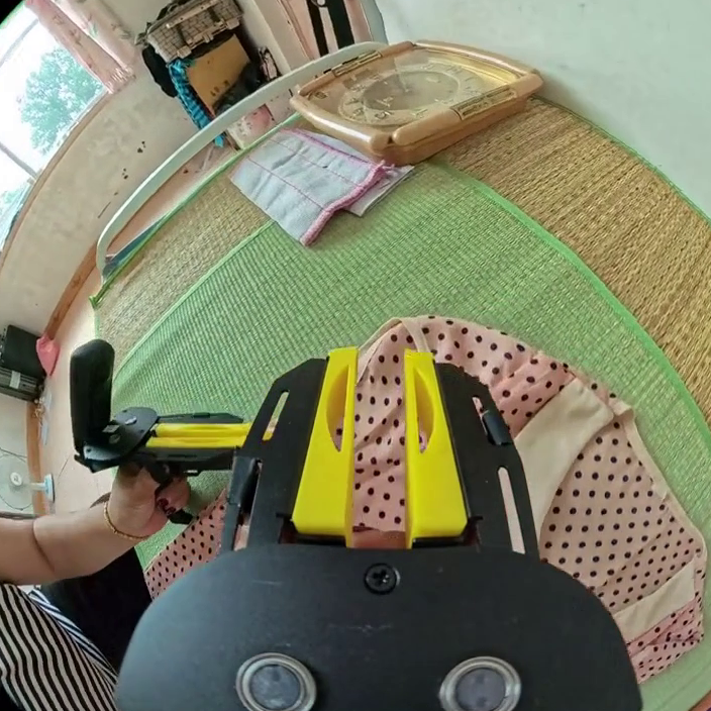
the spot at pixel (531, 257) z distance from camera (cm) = 25
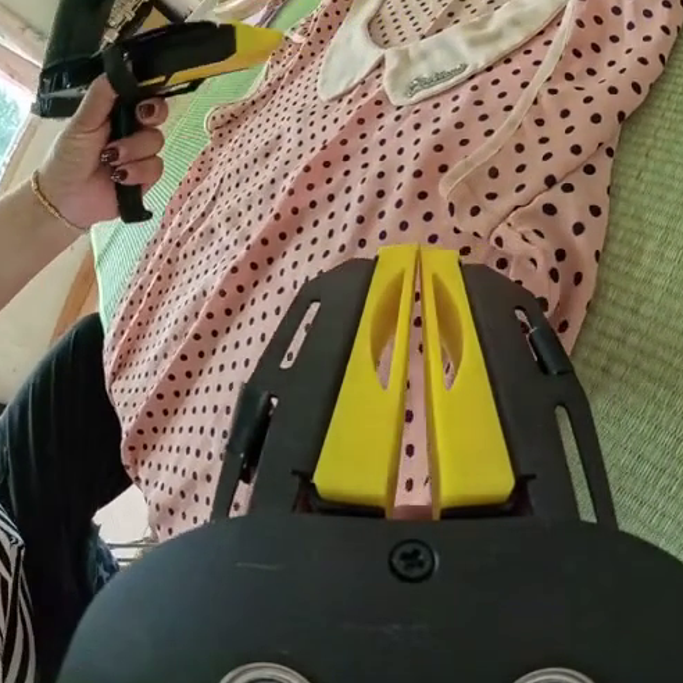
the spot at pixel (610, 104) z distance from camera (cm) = 14
